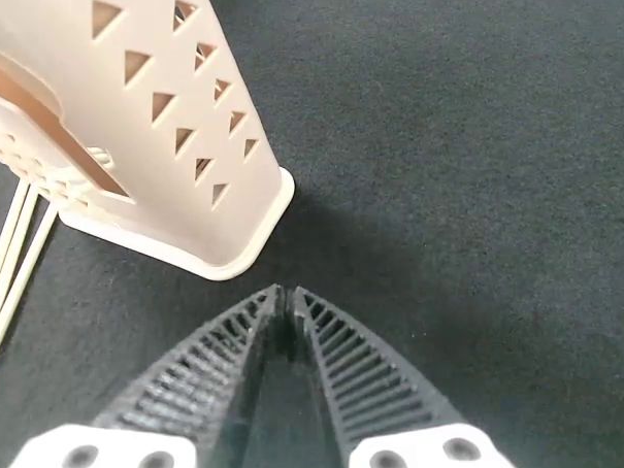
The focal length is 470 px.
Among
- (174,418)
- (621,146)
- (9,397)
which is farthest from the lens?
(9,397)

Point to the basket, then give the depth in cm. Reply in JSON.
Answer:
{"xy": [143, 105], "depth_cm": 15.2}

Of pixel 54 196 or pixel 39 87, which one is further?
pixel 54 196

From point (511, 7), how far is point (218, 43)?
6.47 inches

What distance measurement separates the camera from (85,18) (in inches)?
5.06

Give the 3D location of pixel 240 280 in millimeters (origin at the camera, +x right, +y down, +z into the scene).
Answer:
(-32, 21, 208)

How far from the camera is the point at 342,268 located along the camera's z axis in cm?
19.7

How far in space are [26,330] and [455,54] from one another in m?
0.26

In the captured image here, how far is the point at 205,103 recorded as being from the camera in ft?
0.57

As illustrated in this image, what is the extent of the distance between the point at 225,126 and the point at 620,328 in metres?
0.16

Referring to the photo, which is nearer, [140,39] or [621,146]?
[140,39]

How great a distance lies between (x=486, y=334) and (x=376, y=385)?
0.290 ft

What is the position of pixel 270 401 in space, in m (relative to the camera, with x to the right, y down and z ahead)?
(-0.015, 0.062, 0.176)

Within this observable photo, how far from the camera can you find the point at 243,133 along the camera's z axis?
192 mm

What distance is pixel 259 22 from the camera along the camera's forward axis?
0.993 feet

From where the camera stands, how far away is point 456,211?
7.70 inches

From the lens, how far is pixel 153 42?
150mm

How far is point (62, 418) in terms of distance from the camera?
20.2 centimetres
